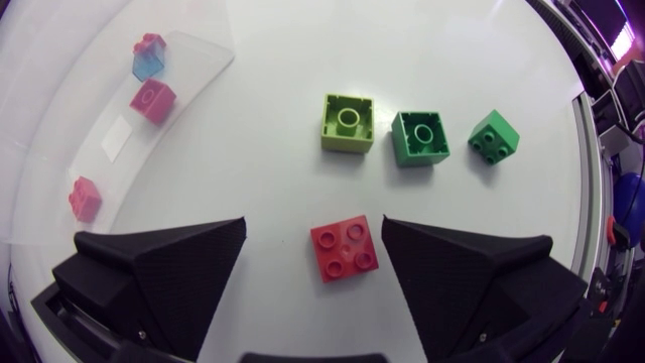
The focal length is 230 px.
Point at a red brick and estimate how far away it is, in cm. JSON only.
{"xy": [346, 249], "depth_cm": 11.6}
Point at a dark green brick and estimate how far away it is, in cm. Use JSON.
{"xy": [421, 138], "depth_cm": 14.3}
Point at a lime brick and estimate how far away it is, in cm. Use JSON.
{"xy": [349, 123], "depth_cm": 14.7}
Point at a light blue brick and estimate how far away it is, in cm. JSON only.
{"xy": [149, 64], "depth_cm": 11.0}
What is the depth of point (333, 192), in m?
0.14
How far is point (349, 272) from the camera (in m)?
0.11
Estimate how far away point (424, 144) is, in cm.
13.2
